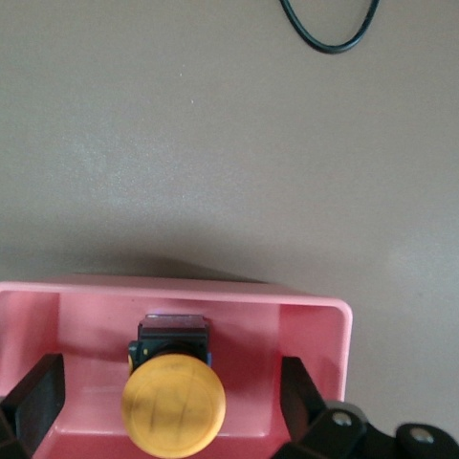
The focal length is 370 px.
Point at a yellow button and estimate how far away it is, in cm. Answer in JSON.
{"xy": [173, 399], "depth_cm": 13.2}
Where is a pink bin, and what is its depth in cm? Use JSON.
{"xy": [79, 316], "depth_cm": 20.8}
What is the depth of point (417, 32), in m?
0.220
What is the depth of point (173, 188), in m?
0.211
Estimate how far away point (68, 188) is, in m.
0.206
